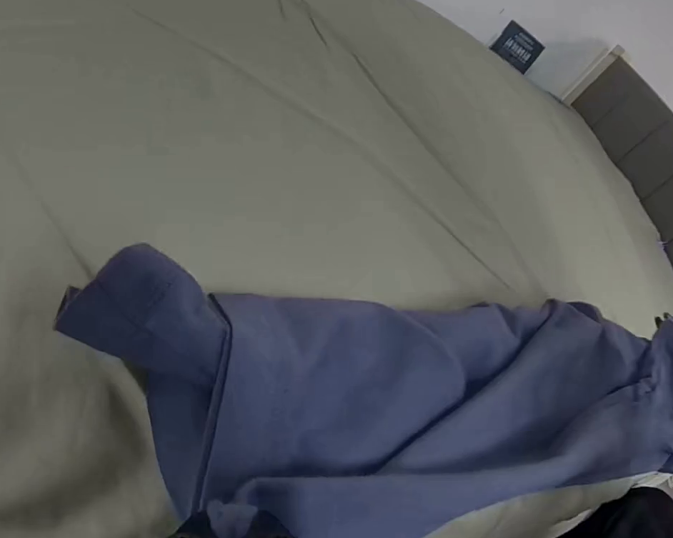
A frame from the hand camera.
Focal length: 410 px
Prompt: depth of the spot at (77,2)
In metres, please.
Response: 0.242 m.

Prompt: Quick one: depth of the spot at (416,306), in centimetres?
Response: 23.3 cm.

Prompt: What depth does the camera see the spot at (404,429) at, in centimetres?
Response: 17.7 cm.

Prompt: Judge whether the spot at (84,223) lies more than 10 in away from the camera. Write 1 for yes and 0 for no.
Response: 0

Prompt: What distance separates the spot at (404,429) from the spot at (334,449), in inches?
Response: 1.5 in.

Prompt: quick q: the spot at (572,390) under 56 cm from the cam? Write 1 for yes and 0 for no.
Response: 1

